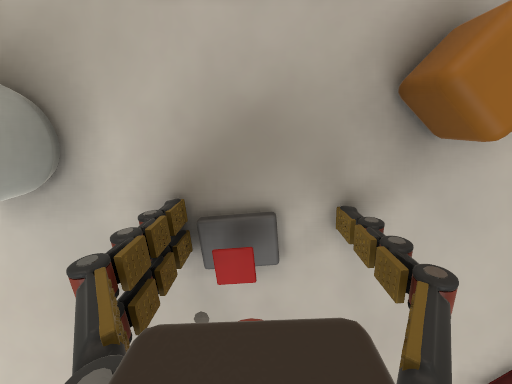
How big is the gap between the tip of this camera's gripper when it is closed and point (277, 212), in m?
0.017

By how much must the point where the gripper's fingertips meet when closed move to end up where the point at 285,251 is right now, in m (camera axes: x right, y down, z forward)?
(0.020, 0.023, 0.015)

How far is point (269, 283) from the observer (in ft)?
0.629

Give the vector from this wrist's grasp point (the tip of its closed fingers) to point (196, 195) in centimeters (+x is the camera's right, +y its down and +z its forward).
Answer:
(-4.9, -2.2, 0.3)

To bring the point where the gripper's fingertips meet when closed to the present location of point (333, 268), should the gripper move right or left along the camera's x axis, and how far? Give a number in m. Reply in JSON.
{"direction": "right", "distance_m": 0.060}

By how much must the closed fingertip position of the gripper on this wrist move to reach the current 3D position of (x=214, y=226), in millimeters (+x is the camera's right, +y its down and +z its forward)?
(-35, 0, -1)

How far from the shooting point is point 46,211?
176 millimetres

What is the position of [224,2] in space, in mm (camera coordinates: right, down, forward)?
(-19, -113, 134)

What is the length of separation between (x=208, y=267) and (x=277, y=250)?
0.183 ft

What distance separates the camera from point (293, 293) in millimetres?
194

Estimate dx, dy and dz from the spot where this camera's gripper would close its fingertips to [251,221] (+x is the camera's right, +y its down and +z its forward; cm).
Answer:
(-0.7, -0.4, -0.3)

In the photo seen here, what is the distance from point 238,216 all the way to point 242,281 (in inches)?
1.78

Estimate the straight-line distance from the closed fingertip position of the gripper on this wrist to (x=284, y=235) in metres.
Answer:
0.024

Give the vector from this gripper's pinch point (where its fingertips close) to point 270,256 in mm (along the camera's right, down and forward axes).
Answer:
(7, 24, 6)

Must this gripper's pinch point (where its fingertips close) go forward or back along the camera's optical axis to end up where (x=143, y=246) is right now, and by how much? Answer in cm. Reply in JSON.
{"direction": "back", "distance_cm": 5.5}

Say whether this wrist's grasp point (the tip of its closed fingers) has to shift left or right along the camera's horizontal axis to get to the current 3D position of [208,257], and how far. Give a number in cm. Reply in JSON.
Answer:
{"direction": "left", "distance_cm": 4.1}

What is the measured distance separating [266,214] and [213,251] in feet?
0.155

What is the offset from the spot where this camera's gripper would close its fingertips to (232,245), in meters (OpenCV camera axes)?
(-0.022, 0.015, 0.003)

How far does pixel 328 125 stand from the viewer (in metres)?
0.154

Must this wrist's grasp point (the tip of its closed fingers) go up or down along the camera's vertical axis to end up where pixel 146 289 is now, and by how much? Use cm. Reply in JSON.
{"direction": "down", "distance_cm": 2.4}
